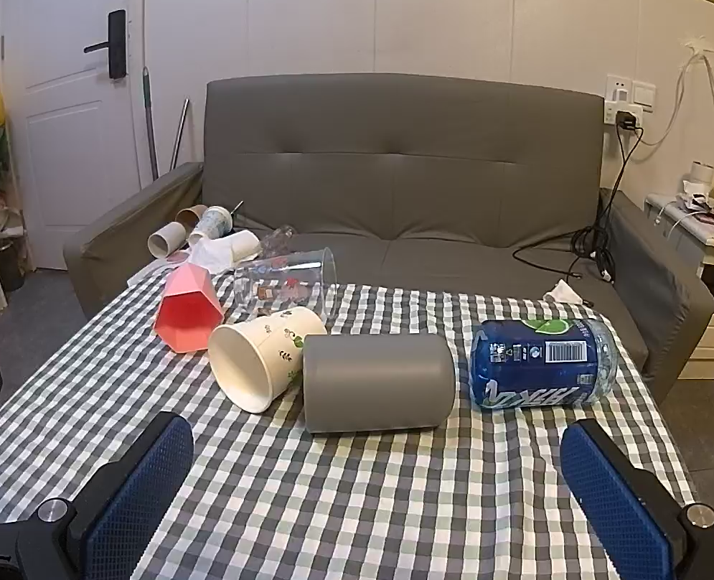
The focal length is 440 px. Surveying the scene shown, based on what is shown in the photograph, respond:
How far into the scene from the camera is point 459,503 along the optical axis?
25.5cm

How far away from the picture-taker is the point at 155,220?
1.10 meters

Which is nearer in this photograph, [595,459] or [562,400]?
[595,459]

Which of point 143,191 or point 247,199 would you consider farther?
point 247,199

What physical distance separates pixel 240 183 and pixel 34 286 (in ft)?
4.15

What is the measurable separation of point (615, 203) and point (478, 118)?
0.44 meters

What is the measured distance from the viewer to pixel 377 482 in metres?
0.27

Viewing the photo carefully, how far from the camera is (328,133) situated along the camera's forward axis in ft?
3.87

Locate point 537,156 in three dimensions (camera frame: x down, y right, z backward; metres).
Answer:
(-0.359, 0.480, -1.084)

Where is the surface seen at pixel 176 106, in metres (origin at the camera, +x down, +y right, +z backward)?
(-0.614, -0.614, -1.316)

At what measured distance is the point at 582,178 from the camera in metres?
1.07

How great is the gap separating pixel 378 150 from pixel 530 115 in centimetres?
42.7

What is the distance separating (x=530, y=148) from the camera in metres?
1.08

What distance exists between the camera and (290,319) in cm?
35.0

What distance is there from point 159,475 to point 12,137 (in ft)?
7.28

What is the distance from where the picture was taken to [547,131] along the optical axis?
3.479 feet

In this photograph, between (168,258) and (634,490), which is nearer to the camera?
(634,490)
